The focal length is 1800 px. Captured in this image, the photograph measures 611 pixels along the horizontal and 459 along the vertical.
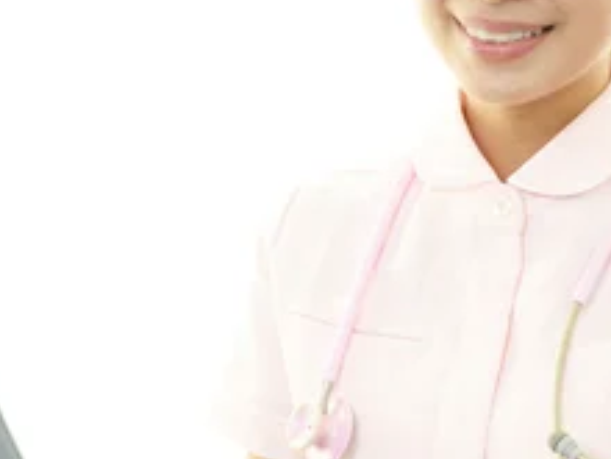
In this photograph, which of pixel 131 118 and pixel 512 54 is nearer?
pixel 512 54

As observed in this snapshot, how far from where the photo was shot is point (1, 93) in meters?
2.38

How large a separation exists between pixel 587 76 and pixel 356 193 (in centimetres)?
23

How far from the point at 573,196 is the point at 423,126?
0.55 feet

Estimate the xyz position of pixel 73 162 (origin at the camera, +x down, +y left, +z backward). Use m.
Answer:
(-0.09, 0.31, -2.43)

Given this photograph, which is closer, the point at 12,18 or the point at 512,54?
the point at 512,54

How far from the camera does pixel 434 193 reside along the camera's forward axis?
4.99 ft

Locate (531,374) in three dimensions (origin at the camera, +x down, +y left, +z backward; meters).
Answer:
(0.11, -0.18, -1.40)

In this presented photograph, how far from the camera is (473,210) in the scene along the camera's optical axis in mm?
1492

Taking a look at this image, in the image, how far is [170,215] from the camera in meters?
2.48

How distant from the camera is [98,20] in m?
2.42

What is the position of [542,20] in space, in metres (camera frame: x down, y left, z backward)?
(-0.16, -0.18, -1.40)

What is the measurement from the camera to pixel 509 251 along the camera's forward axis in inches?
57.1

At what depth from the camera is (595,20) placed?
1402mm

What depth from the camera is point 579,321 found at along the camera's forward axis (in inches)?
55.2

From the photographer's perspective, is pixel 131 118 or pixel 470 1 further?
pixel 131 118

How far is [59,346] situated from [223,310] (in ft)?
0.76

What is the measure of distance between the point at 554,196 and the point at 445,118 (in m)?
0.13

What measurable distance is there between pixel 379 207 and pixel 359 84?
998 millimetres

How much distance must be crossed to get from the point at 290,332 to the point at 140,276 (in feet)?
3.10

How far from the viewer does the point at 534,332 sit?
55.8 inches
